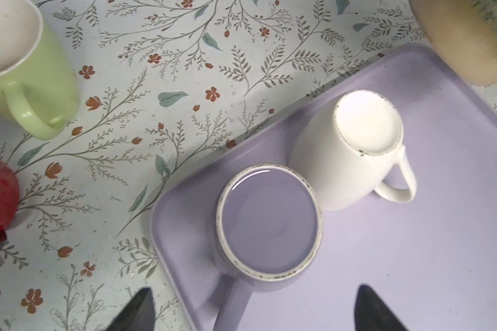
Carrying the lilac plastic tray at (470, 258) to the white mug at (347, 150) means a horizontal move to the left in the frame.
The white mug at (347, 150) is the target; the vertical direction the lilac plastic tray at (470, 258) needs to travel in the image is up.
